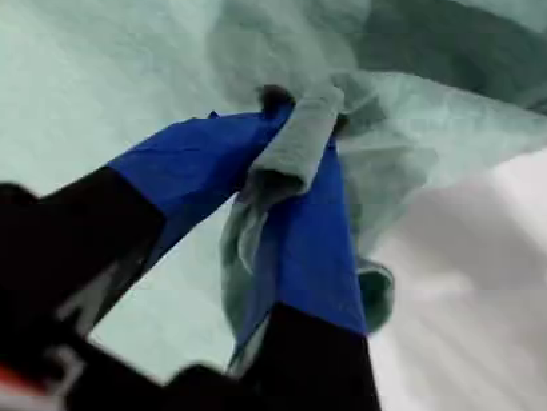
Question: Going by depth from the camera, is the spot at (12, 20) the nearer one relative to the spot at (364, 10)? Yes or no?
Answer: No

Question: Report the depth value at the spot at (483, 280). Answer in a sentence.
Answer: I'd say 0.239 m.

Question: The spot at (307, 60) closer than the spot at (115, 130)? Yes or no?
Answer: Yes

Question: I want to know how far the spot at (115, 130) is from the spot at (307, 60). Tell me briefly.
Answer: Close to 0.099 m.

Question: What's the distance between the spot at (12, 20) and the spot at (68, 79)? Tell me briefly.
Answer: Straight line: 0.040 m.

